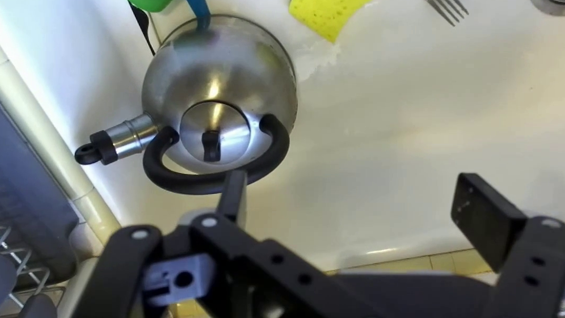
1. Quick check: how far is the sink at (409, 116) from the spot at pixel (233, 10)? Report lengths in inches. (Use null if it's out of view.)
10.6 inches
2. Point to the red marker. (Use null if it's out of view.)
null
